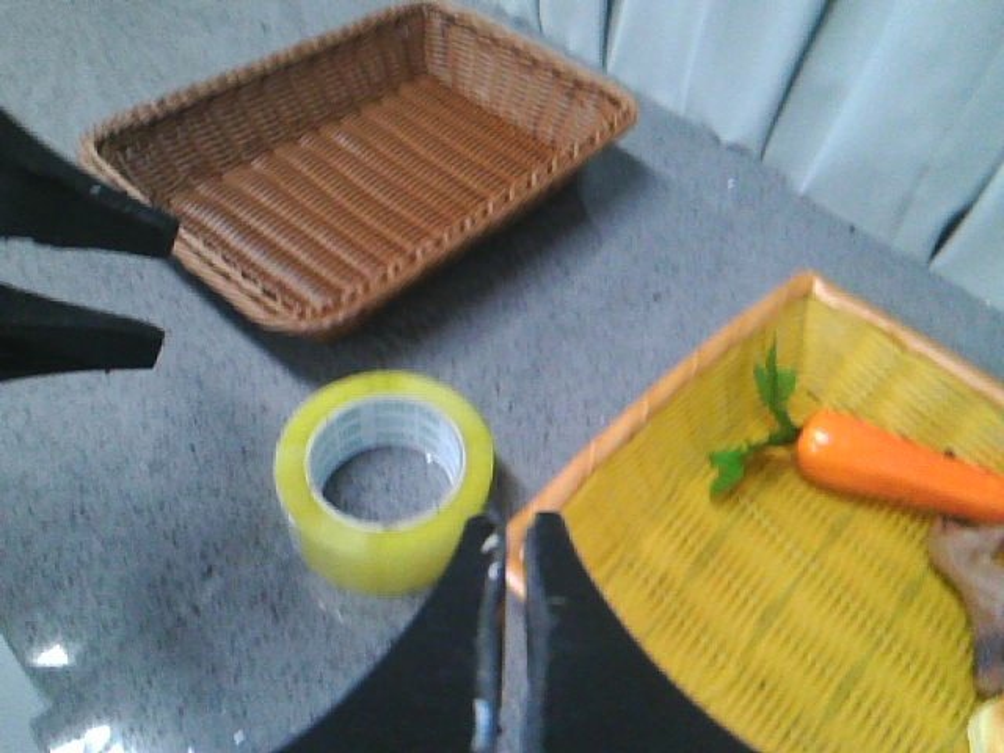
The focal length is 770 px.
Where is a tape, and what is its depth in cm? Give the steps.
Pixel: (374, 408)
Opposite edges: (316, 572), (438, 383)
Size in the image = sqrt((438 - 316)**2 + (572 - 383)**2) = 225 px
Physical size ~ 11.6 cm
Distance = focal length * physical size / size in the image = 770 * 11.6 / 225 = 39.7 cm
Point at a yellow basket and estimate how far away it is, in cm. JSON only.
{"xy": [793, 604], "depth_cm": 40.4}
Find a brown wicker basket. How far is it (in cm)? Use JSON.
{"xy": [325, 171], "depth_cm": 58.4}
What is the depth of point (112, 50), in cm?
68.3
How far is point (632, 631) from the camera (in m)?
0.386
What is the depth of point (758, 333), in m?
0.452
